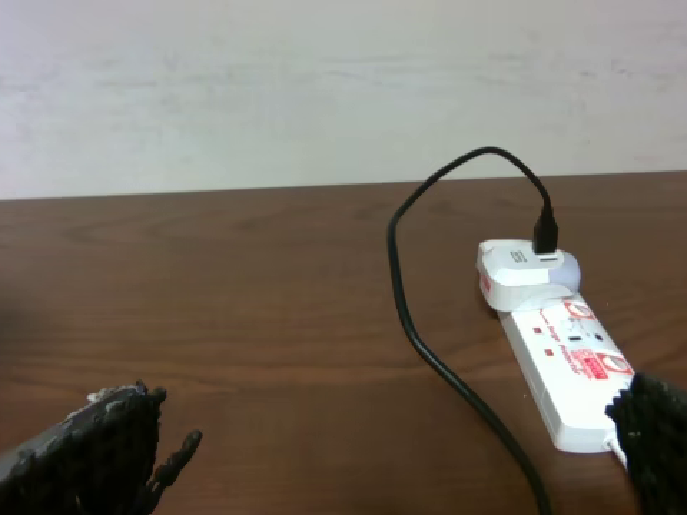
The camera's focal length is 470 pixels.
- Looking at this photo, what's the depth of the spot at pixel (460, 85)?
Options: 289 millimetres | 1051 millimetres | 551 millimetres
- 551 millimetres
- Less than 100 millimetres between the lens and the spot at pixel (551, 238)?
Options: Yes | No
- No
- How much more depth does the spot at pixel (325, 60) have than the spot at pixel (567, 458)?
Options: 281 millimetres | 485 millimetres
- 281 millimetres
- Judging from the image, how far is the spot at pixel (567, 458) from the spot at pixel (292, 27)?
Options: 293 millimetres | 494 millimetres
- 494 millimetres
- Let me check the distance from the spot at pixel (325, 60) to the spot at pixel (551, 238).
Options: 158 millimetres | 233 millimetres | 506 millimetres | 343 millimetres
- 343 millimetres
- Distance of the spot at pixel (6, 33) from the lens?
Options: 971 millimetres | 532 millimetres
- 532 millimetres
